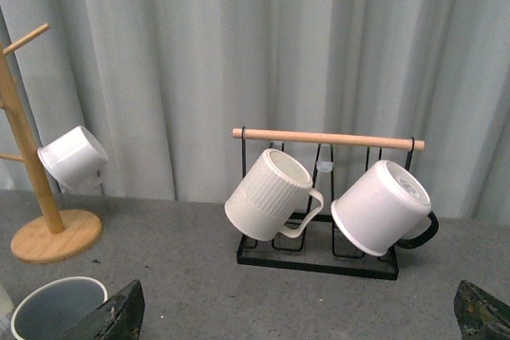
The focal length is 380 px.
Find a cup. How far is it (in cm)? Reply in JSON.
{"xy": [277, 185], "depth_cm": 45.4}
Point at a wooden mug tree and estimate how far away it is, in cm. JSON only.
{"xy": [63, 234], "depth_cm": 58.9}
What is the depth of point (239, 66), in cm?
55.8
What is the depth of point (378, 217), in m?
0.440
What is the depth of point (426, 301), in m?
0.479
